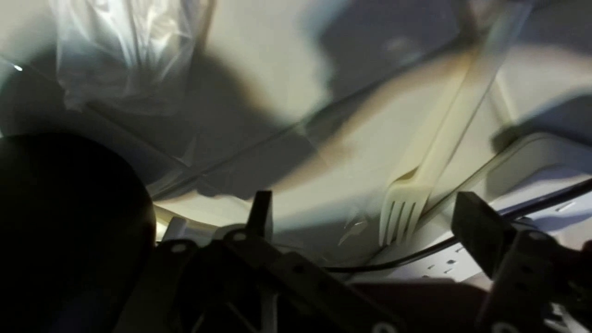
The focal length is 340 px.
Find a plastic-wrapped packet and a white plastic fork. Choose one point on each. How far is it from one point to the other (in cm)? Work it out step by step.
Plastic-wrapped packet: at (128, 40), depth ~ 11.7 cm
White plastic fork: at (410, 188), depth ~ 19.3 cm
Offset across the image ~ 13.4 cm
Depth offset = 19.3 - 11.7 = 7.6 cm
Total distance = sqrt(offset across the image**2 + depth offset**2) = sqrt(13.4**2 + 7.6**2) = 15.4 cm
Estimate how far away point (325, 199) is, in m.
0.21
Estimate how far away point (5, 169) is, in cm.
14.3
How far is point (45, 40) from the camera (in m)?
0.14
